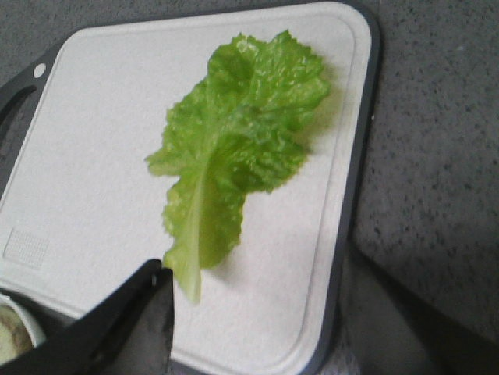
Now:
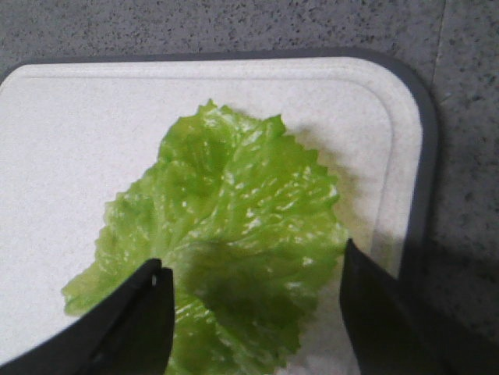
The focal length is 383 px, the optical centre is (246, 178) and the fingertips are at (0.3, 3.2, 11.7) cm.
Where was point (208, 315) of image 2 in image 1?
[247, 157]
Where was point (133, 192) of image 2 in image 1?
[186, 101]
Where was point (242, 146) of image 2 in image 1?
[265, 51]
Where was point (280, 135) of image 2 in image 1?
[288, 39]
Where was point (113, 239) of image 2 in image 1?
[174, 131]
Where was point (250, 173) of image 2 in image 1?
[270, 65]
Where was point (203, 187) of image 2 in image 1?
[238, 87]
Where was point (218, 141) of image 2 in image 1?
[246, 60]
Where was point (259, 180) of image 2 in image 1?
[276, 68]
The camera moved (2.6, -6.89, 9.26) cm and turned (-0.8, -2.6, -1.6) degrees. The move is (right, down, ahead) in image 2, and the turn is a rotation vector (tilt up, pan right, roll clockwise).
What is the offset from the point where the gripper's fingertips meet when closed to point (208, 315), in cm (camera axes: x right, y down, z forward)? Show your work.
Match in image 1: (247, 157)
Lens distortion: small
Corrected for the turn = (247, 157) rotated by (0.8, 2.6, 1.6) degrees = (265, 152)
Parallax in y = 152 − 315 = -163 px
Pixels from centre = 152 − 178 = -26 px
Depth = (focal length × move down − pixels from centre × move ahead) / parallax = (383 × (-6.89) − (-26) × 9.26) / (-163) = (-2638.87 − (-240.76)) / (-163) = -2398.11 / (-163) = 14.7 cm
Right of the camera = (x − centre x) × depth / focal length = (208 − 246) × 14.7 / 383 = -1.5 cm
Down from the camera = (y − centre y) × depth / focal length = (315 − 178) × 14.7 / 383 = 5.3 cm
From the fingertips = (right, down, depth) − fingertips = (-1.5, 5.3, 14.7) − (0.3, 3.2, 11.7) = (-1.8, 2.1, 3.0) cm
Is that point where the fingertips would close? no
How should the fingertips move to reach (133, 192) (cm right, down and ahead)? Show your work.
Match in image 1: (186, 101)
Lens distortion: small
Corrected for the turn = (186, 101) rotated by (0.8, 2.6, 1.6) degrees = (206, 94)
Parallax in y = 94 − 192 = -98 px
Pixels from centre = 94 − 178 = -84 px
Depth = (focal length × move down − pixels from centre × move ahead) / parallax = (383 × (-6.89) − (-84) × 9.26) / (-98) = (-2638.87 − (-777.84)) / (-98) = -1861.03 / (-98) = 19.0 cm
Right of the camera = (x − centre x) × depth / focal length = (133 − 246) × 19.0 / 383 = -5.6 cm
Down from the camera = (y − centre y) × depth / focal length = (192 − 178) × 19.0 / 383 = 0.7 cm
From the fingertips = (right, down, depth) − fingertips = (-5.6, 0.7, 19.0) − (0.3, 3.2, 11.7) = (-5.9, -2.5, 7.3) cm
Is that point where the fingertips would close? no
